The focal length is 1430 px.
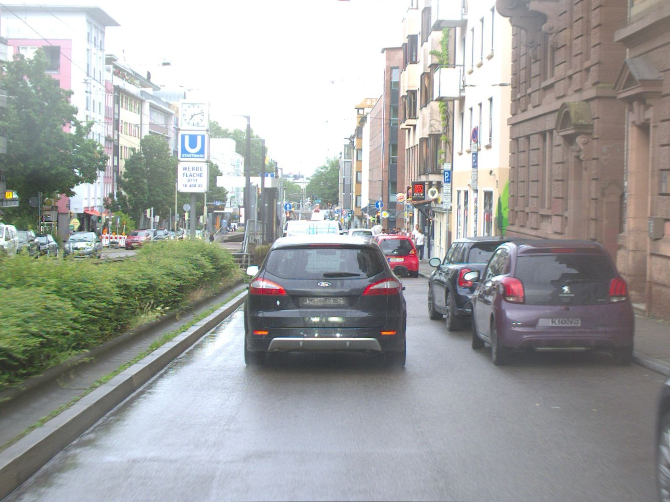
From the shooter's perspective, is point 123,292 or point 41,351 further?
point 123,292

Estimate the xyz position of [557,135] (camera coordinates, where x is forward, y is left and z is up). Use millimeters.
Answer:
(36690, -5682, 2927)

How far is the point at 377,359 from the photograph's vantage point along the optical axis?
50.9 ft

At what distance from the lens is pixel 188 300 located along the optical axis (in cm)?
2374

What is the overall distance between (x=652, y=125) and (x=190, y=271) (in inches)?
322

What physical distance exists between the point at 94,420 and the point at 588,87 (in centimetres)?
2231

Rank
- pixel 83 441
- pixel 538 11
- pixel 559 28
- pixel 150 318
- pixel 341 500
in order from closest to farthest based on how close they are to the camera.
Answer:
pixel 341 500, pixel 83 441, pixel 150 318, pixel 559 28, pixel 538 11

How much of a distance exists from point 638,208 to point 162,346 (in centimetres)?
1463

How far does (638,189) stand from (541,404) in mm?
16245

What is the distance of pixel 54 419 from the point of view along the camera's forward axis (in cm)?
1037

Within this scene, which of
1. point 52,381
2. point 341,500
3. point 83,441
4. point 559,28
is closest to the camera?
point 341,500

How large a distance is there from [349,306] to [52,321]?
3.69m

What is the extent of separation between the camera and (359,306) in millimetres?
14836

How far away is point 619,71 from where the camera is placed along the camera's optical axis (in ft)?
94.3

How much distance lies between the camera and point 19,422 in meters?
10.2

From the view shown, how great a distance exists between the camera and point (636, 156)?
28.8 metres

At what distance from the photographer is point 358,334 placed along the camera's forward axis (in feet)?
48.4

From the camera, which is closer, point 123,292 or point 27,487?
point 27,487

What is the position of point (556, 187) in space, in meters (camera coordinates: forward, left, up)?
(36.75, -5.68, 1.63)

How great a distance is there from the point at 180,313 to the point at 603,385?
6946mm

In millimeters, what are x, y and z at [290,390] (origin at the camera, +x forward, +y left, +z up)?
(14502, 449, -1402)

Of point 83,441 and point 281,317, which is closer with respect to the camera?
point 83,441

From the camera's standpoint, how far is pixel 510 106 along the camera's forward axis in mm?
45488
